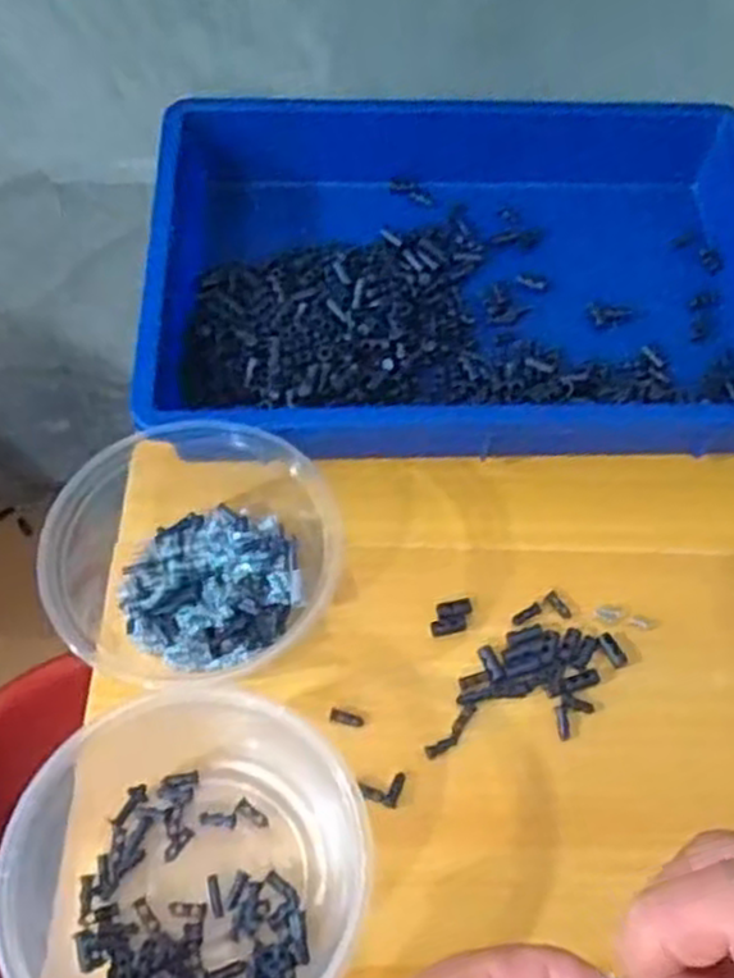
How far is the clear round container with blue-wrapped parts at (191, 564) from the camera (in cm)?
46.5
